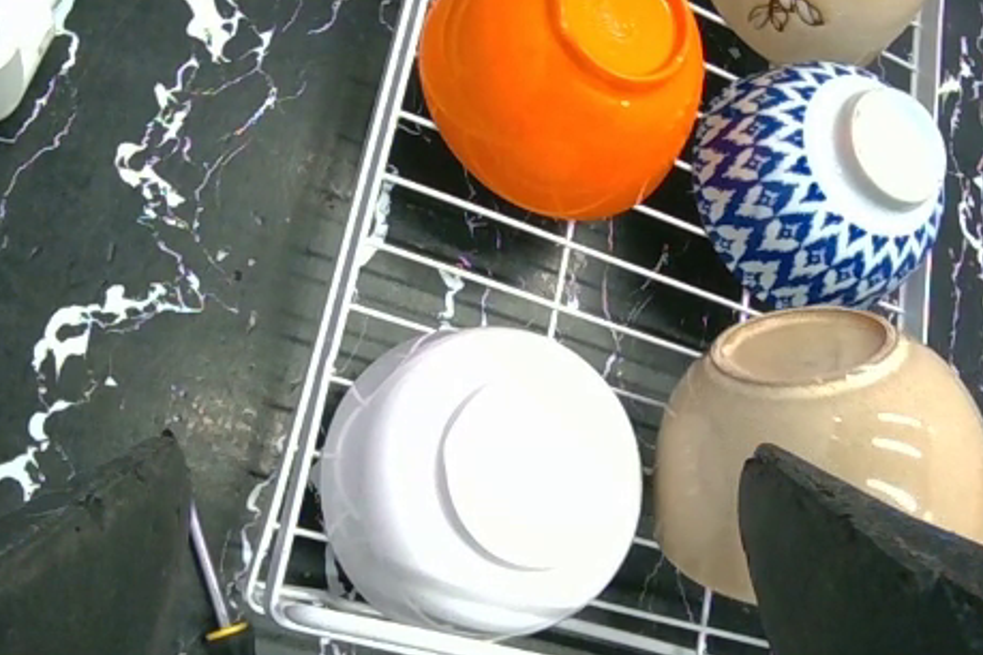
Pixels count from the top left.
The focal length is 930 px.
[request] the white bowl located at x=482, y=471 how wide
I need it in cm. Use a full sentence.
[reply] Measured across, the white bowl located at x=482, y=471 comes to 10.1 cm.
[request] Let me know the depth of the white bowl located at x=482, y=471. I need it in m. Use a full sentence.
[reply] The range from the camera to the white bowl located at x=482, y=471 is 0.274 m.
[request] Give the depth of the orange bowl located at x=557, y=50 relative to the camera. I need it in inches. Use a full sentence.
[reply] The z-distance from the camera to the orange bowl located at x=557, y=50 is 12.4 in.
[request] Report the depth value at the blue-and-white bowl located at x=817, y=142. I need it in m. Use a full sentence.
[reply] The blue-and-white bowl located at x=817, y=142 lies at roughly 0.356 m from the camera.
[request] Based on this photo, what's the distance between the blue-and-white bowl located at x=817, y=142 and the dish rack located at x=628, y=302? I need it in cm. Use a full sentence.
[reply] Going straight from the blue-and-white bowl located at x=817, y=142 to the dish rack located at x=628, y=302 covers 10.6 cm.
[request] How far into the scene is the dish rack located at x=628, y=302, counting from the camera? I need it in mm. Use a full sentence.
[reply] The camera sees the dish rack located at x=628, y=302 at a depth of 419 mm.
